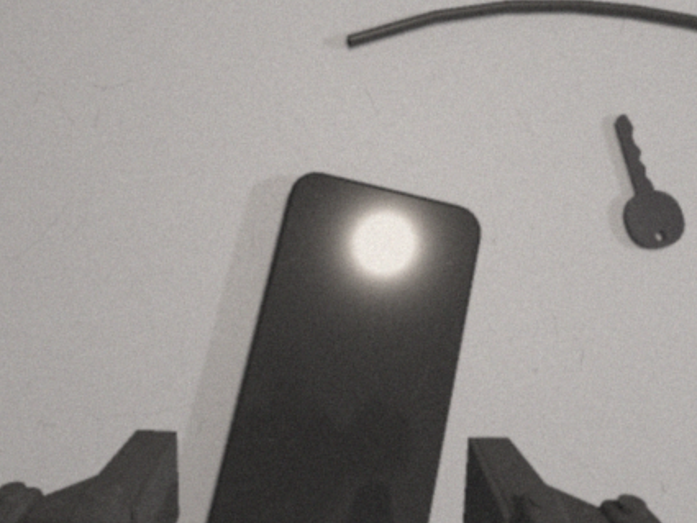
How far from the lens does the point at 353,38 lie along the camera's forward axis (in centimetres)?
24.2

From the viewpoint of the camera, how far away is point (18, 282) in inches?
8.64

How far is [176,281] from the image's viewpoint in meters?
0.225

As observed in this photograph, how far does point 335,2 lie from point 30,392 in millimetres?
186

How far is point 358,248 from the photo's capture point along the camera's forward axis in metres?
0.226

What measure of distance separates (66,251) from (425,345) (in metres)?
0.133

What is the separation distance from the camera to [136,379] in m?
0.218

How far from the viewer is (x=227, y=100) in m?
0.238

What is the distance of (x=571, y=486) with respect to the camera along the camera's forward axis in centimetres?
22.8

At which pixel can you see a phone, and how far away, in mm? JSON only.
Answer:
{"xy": [346, 377], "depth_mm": 218}

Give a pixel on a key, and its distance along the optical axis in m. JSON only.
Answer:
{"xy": [646, 200], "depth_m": 0.245}

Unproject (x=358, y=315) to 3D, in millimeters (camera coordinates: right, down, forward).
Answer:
(3, 19, 222)

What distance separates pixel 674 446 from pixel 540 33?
0.546 feet

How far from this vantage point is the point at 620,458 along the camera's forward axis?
0.232 m

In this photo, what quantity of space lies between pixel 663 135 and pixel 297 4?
155 millimetres

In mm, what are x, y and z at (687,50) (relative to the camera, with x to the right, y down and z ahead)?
(139, -87, 261)
